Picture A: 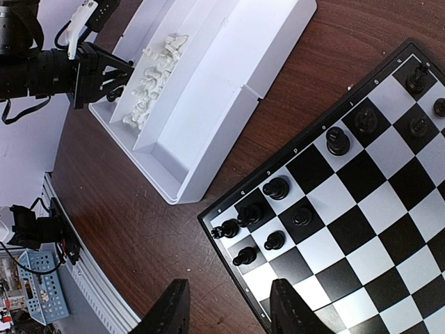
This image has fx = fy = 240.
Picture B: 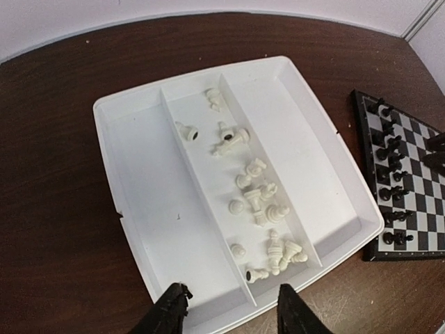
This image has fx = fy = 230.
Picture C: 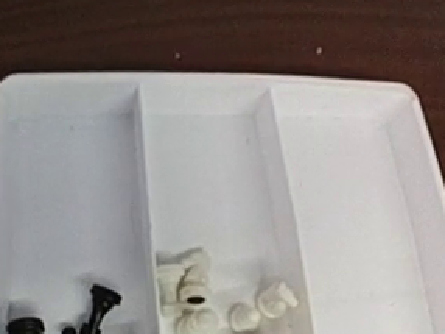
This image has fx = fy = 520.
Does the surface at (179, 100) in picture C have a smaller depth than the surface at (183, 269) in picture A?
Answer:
no
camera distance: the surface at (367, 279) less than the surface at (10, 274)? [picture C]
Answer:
no
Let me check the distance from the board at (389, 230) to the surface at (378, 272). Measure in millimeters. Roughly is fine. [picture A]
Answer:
36
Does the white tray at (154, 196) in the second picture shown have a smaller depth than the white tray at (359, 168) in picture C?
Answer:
yes
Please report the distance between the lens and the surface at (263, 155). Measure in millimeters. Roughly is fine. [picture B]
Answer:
260
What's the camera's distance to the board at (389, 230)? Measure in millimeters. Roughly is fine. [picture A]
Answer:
151
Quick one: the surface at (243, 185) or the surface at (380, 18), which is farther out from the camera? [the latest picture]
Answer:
surface at (380, 18)
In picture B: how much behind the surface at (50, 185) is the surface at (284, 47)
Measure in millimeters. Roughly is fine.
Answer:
145
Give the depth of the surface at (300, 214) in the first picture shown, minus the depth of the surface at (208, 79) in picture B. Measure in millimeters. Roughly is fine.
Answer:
-96
